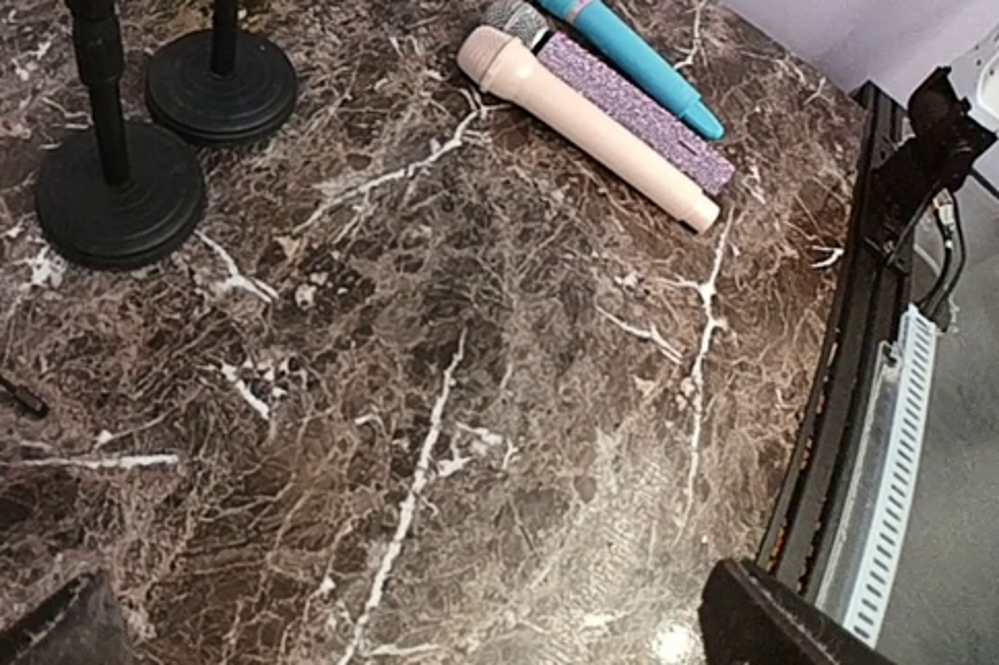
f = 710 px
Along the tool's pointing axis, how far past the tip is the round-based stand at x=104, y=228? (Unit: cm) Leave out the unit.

29.9

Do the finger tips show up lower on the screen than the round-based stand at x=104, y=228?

yes

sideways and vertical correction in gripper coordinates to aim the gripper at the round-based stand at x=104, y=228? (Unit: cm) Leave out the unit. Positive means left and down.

(+18.0, +6.5)

